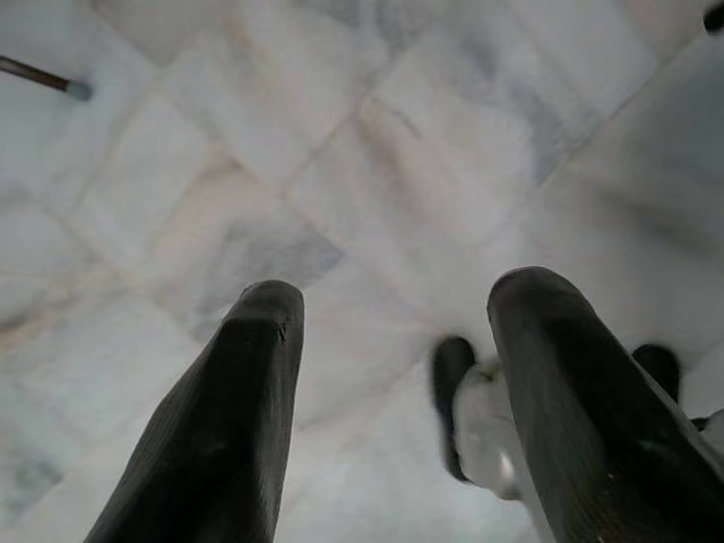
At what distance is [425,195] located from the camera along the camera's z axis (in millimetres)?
644

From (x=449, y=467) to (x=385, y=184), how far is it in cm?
40.3

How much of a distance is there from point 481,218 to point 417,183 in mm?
100

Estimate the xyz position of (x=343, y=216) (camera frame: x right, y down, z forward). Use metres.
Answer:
(-0.038, -0.076, 0.654)

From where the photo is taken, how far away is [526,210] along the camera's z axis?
2.075 ft

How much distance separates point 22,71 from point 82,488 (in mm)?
623

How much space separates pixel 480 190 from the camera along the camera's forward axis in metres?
0.64

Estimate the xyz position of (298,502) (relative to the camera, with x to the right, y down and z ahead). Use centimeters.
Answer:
(-10.4, 33.5, 66.0)

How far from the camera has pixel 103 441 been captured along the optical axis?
27.14 inches

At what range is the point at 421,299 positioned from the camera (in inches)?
25.34

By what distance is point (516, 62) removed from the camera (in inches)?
24.98

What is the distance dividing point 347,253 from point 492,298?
554mm

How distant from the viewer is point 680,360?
622mm

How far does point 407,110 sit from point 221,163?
0.918 ft

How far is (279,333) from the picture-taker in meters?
0.07

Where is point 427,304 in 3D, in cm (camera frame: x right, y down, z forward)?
(7.9, 4.8, 64.3)

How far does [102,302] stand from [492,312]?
72.7 cm

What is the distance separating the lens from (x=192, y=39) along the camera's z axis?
677mm
